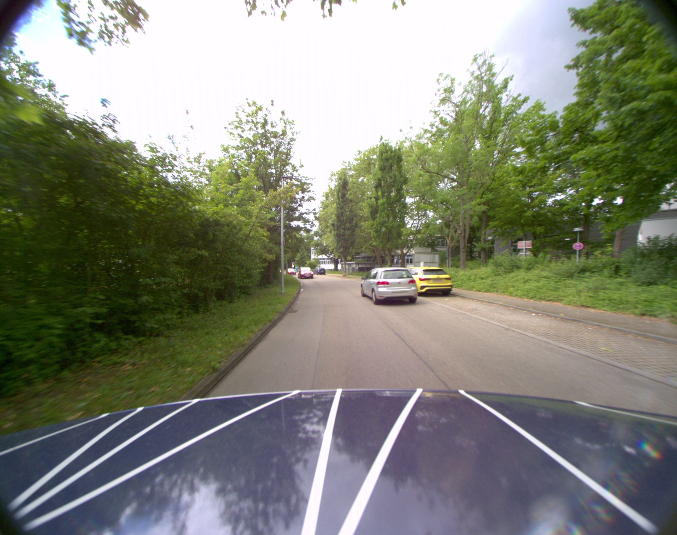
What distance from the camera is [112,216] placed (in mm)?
3997

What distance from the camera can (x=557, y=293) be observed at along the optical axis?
8779mm

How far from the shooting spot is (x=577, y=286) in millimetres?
8188

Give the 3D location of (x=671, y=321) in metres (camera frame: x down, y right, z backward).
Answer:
(1.22, 7.83, -5.61)

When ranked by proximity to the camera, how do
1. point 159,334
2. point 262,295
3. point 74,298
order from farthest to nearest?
point 262,295 → point 159,334 → point 74,298

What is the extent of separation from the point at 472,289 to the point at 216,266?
1263 centimetres

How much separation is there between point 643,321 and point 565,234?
23.5m

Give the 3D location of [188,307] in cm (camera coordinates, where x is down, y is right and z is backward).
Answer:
(120, -487, -763)

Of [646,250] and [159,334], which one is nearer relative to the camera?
[159,334]

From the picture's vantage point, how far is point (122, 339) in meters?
4.47

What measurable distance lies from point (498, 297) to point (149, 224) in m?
12.4

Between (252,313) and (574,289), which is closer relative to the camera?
(252,313)

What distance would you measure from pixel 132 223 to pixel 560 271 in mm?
15067

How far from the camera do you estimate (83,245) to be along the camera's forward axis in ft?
14.3

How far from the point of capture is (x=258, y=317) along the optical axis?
288 inches

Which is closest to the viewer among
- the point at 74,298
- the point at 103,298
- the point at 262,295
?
the point at 74,298

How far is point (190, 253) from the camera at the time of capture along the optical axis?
258 inches

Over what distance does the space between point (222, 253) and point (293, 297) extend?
4.33 meters

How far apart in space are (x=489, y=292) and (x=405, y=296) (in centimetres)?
611

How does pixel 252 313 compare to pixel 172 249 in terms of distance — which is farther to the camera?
pixel 252 313

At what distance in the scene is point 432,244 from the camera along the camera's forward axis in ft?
169

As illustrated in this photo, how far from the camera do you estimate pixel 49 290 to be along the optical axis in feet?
12.6

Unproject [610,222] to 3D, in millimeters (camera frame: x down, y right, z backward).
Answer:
(-1650, 9361, -8212)
